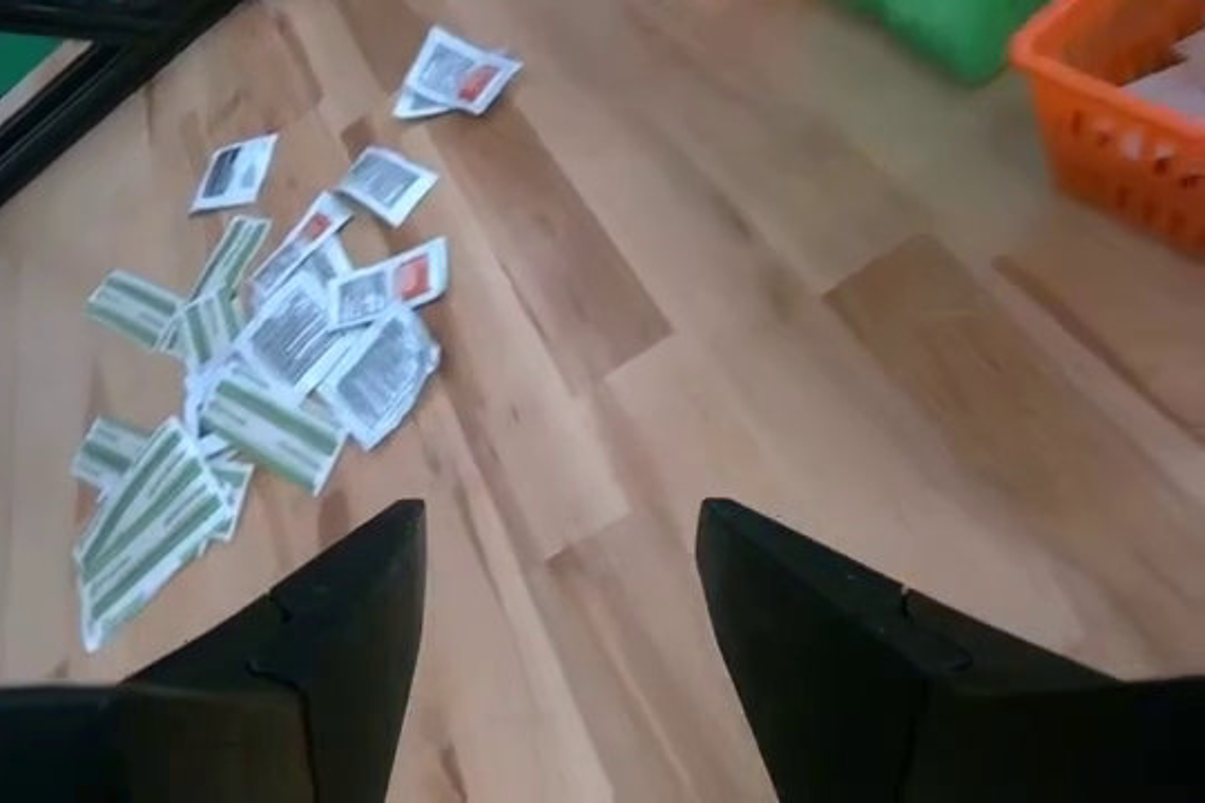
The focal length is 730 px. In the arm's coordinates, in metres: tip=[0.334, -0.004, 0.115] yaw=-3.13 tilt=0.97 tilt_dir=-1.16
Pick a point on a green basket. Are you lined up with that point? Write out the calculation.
Green basket: pixel (960, 32)
Spot straight below the gripper: (755, 652)
Error right in the picture ≈ 0.096 m
Error up in the picture ≈ 0.168 m
Picture right, in the arm's axes = (cos(yaw), sin(yaw)) = (cos(-3.13), sin(-3.13)) = (-1.000, -0.012)
Picture up, in the arm's axes = (-sin(yaw), cos(yaw)) = (0.012, -1.000)
Move = error right · picture right + error up · picture up = 0.096 · (-1.000, -0.012) + 0.168 · (0.012, -1.000) = (-0.094, -0.169) m
Target = tip + move = (0.334, -0.004) + (-0.094, -0.169) = (0.240, -0.173) m
Length of the move = √((-0.094)² + (-0.169)²) = 0.193 m
Lined up (within 0.02 m)? 0.193 ≥ 0.02, so no
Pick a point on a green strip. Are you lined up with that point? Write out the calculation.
Green strip: pixel (324, 442)
Spot straight below the gripper: (755, 652)
Error right in the picture ≈ -0.164 m
Error up in the picture ≈ 0.097 m
Picture right, in the arm's axes = (cos(yaw), sin(yaw)) = (cos(-3.13), sin(-3.13)) = (-1.000, -0.012)
Picture up, in the arm's axes = (-sin(yaw), cos(yaw)) = (0.012, -1.000)
Move = error right · picture right + error up · picture up = -0.164 · (-1.000, -0.012) + 0.097 · (0.012, -1.000) = (0.165, -0.095) m
Target = tip + move = (0.334, -0.004) + (0.165, -0.095) = (0.499, -0.099) m
Length of the move = √(0.165² + (-0.095)²) = 0.190 m
Lined up (within 0.02 m)? 0.190 ≥ 0.02, so no
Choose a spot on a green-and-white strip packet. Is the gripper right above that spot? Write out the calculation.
Green-and-white strip packet: pixel (130, 304)
Spot straight below the gripper: (755, 652)
Error right in the picture ≈ -0.324 m
Error up in the picture ≈ 0.221 m
Picture right, in the arm's axes = (cos(yaw), sin(yaw)) = (cos(-3.13), sin(-3.13)) = (-1.000, -0.012)
Picture up, in the arm's axes = (-sin(yaw), cos(yaw)) = (0.012, -1.000)
Move = error right · picture right + error up · picture up = -0.324 · (-1.000, -0.012) + 0.221 · (0.012, -1.000) = (0.327, -0.217) m
Target = tip + move = (0.334, -0.004) + (0.327, -0.217) = (0.661, -0.221) m
Length of the move = √(0.327² + (-0.217)²) = 0.392 m
Lined up (within 0.02 m)? 0.392 ≥ 0.02, so no
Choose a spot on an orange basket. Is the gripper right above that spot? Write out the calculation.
Orange basket: pixel (1123, 146)
Spot straight below the gripper: (755, 652)
Error right in the picture ≈ 0.113 m
Error up in the picture ≈ 0.104 m
Picture right, in the arm's axes = (cos(yaw), sin(yaw)) = (cos(-3.13), sin(-3.13)) = (-1.000, -0.012)
Picture up, in the arm's axes = (-sin(yaw), cos(yaw)) = (0.012, -1.000)
Move = error right · picture right + error up · picture up = 0.113 · (-1.000, -0.012) + 0.104 · (0.012, -1.000) = (-0.112, -0.105) m
Target = tip + move = (0.334, -0.004) + (-0.112, -0.105) = (0.222, -0.109) m
Length of the move = √((-0.112)² + (-0.105)²) = 0.154 m
Lined up (within 0.02 m)? 0.154 ≥ 0.02, so no
